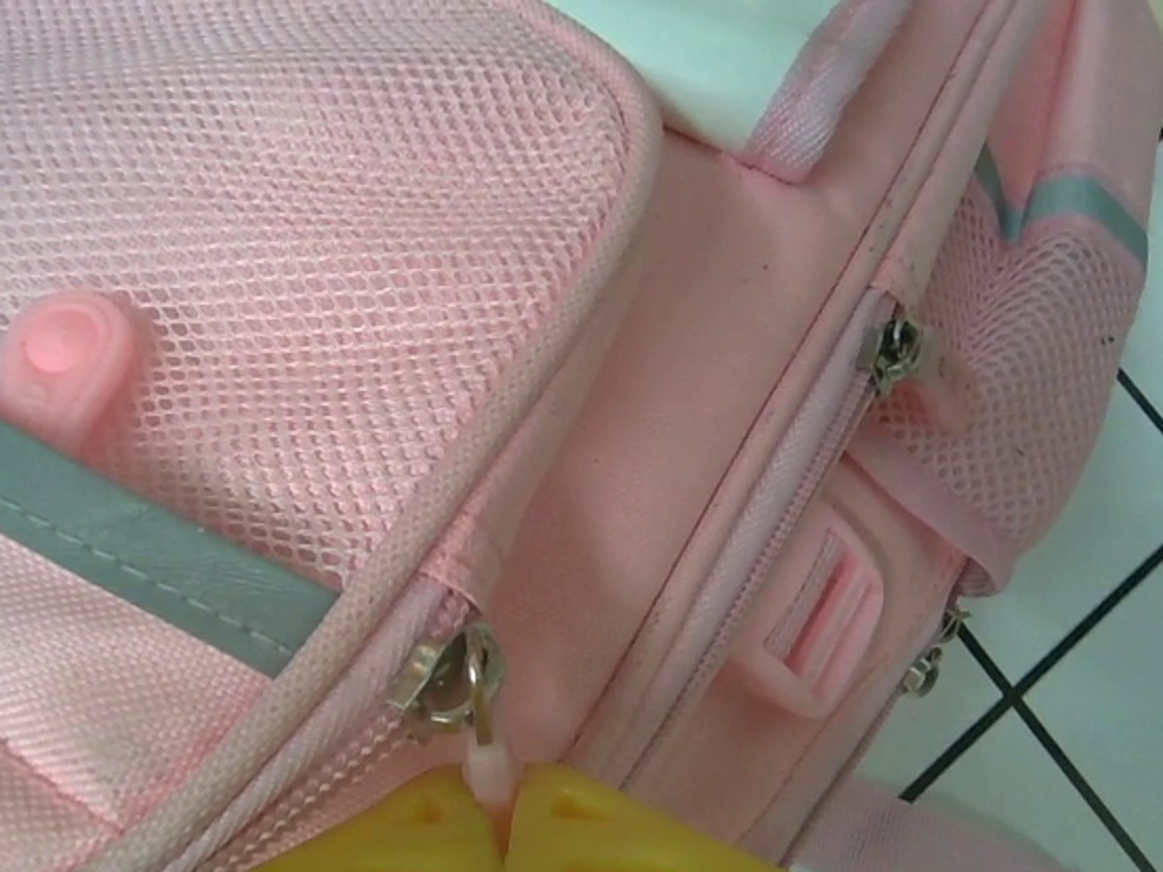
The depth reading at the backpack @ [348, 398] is 92 millimetres.
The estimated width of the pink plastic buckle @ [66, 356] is 14 millimetres.
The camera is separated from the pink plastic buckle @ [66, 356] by 92 millimetres.
